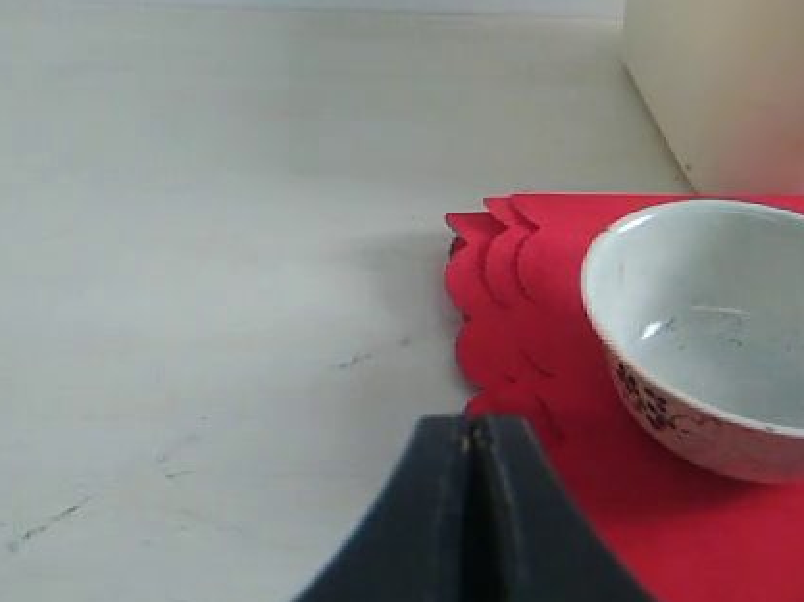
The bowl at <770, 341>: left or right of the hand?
Right.
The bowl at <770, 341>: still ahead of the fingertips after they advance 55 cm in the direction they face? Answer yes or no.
No.
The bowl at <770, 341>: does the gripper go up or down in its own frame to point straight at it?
Down.
